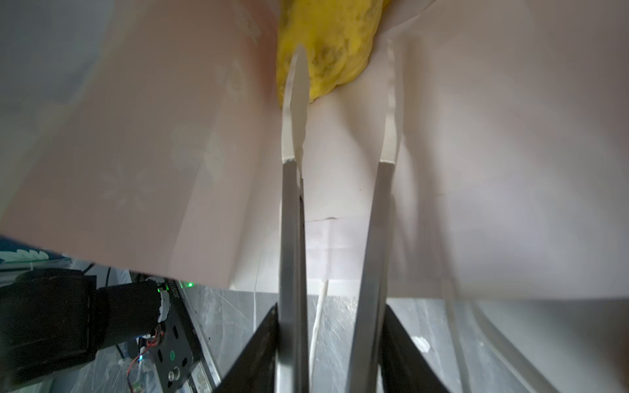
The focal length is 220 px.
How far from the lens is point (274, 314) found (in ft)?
0.282

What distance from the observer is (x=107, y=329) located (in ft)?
0.768

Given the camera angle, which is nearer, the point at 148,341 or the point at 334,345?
the point at 334,345

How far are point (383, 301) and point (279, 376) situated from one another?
42mm

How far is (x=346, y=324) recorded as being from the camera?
0.186m

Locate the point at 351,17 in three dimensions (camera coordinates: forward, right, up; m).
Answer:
(0.149, 0.015, 0.109)

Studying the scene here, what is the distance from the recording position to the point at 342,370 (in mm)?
181

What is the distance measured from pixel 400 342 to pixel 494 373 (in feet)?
0.388

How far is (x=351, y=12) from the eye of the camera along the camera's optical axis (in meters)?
0.148

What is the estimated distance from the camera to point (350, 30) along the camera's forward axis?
0.502 feet

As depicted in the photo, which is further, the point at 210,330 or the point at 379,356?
the point at 210,330

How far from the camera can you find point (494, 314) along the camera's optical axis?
0.457ft

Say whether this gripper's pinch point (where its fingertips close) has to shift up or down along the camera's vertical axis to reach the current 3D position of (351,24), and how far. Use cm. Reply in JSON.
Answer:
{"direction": "up", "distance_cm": 15.6}

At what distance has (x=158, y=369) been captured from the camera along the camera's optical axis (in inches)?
10.83

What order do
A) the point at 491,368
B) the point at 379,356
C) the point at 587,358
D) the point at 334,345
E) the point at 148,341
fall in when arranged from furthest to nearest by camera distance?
1. the point at 148,341
2. the point at 334,345
3. the point at 491,368
4. the point at 587,358
5. the point at 379,356

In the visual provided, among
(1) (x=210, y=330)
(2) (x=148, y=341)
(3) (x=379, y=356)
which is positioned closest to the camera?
(3) (x=379, y=356)

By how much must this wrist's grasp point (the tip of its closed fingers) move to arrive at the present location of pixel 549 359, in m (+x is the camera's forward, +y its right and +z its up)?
(0.031, 0.126, -0.040)

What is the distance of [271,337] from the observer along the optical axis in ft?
0.251

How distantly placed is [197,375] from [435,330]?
0.273 meters

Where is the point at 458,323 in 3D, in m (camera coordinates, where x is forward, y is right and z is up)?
(0.150, 0.087, -0.085)

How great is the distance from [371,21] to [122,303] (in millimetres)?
366

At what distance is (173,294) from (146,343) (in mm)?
65

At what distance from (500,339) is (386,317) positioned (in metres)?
0.102

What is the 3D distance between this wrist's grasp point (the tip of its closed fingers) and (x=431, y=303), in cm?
10.2

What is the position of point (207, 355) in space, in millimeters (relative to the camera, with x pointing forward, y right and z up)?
(257, -142, -181)

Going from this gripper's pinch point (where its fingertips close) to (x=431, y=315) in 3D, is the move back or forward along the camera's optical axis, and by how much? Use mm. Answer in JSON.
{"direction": "forward", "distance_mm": 64}

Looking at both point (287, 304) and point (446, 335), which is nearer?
point (287, 304)
